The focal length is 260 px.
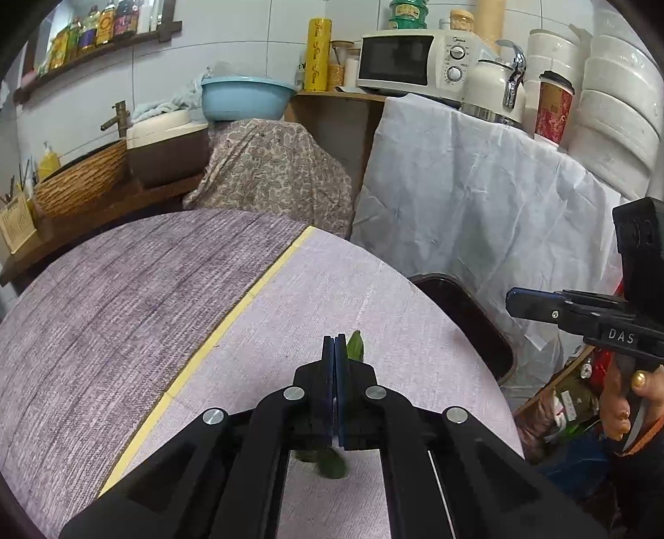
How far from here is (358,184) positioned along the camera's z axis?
1.08 metres

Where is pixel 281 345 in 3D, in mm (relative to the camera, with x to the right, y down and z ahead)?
(-47, 70, 229)

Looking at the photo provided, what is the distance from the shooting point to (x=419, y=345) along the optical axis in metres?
0.24

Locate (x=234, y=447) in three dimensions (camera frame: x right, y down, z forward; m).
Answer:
(-0.030, 0.054, 0.062)

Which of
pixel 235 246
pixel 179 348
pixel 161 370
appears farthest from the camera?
pixel 235 246

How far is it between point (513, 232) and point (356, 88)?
0.77 m

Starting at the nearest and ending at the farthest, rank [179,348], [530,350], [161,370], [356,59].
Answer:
[161,370]
[179,348]
[530,350]
[356,59]

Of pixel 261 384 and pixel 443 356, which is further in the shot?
pixel 443 356

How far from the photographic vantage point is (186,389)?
180 mm

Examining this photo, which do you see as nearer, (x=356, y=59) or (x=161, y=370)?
(x=161, y=370)

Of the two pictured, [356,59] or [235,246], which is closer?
[235,246]

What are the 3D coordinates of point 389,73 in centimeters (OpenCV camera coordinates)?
(18.9, -65.5, 66.7)

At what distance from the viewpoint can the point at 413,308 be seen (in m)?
0.28

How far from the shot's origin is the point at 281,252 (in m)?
0.34

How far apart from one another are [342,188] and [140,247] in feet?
2.52

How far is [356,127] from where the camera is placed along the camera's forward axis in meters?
0.99

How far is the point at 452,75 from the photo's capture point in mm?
506

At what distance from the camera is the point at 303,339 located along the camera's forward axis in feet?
0.77

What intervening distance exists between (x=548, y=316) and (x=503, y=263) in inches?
16.54

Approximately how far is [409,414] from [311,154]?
2.762 ft

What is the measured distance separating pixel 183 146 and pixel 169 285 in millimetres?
442

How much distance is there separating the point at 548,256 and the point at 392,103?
562 millimetres

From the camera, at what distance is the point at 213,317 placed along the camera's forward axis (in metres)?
0.24
